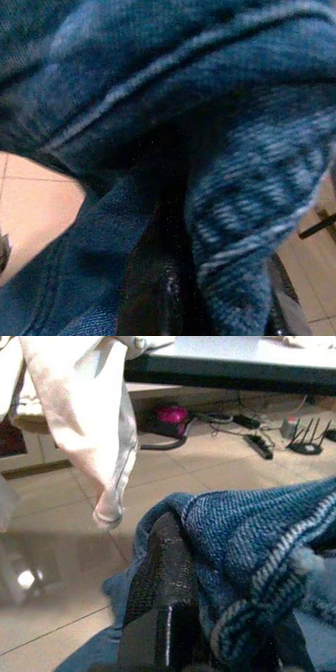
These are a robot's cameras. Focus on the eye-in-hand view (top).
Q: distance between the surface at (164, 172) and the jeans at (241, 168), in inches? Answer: 1.4 inches
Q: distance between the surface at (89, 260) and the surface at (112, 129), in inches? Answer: 2.3 inches
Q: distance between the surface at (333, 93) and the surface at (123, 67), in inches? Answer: 1.6 inches
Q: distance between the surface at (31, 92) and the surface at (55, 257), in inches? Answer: 2.7 inches
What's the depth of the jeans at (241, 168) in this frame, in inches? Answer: 2.1 inches
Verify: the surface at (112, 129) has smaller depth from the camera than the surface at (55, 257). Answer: yes
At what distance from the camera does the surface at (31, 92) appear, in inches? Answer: 2.5 inches
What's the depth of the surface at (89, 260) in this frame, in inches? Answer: 4.0 inches
